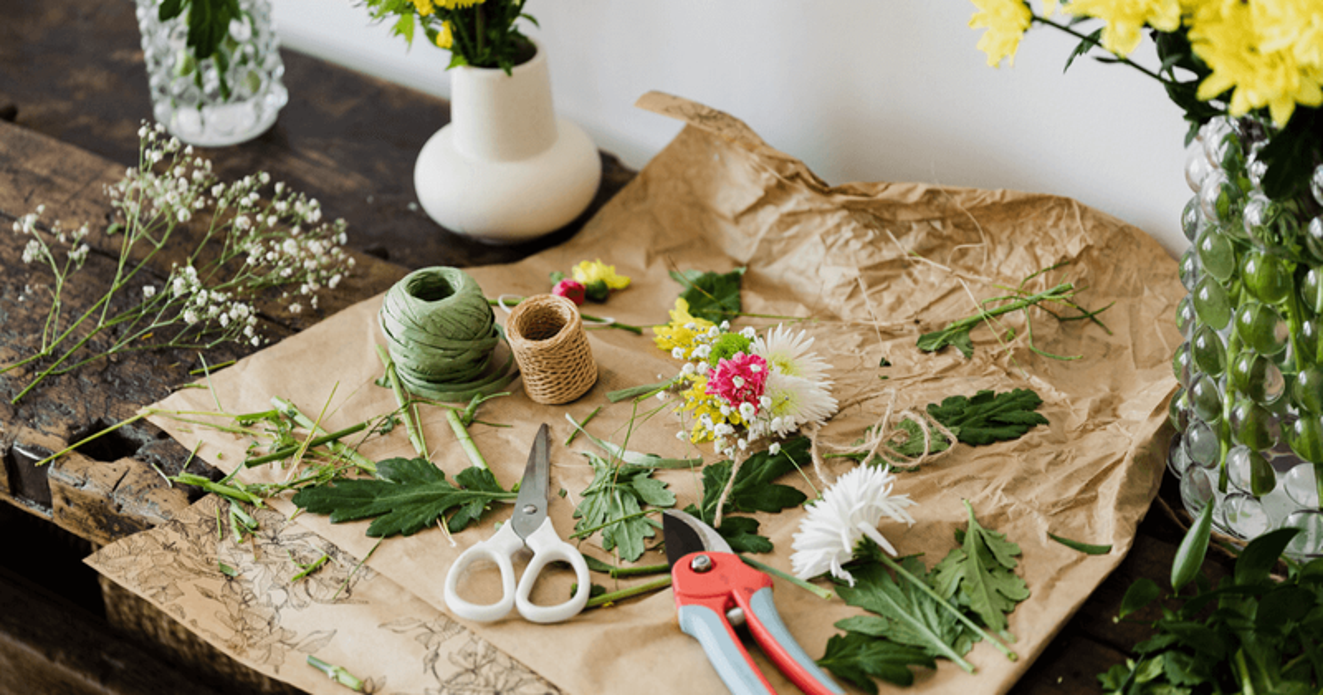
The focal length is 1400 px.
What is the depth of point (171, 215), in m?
1.049
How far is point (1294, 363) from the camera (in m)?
0.708
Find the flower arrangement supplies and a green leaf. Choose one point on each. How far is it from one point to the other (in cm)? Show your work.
Flower arrangement supplies: at (745, 381), depth ~ 82.4 cm
Green leaf: at (404, 497), depth ~ 81.3 cm
Difference in the image plane ~ 21.0 cm
Depth difference = 82.4 - 81.3 = 1.1 cm
Straight-line distance = sqrt(difference in the image plane**2 + depth difference**2) = sqrt(21.0**2 + 1.1**2) = 21.0 cm
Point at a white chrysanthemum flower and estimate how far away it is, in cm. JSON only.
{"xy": [847, 522], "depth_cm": 74.7}
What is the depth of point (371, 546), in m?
0.792
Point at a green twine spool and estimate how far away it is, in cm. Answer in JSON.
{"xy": [444, 336], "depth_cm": 86.7}
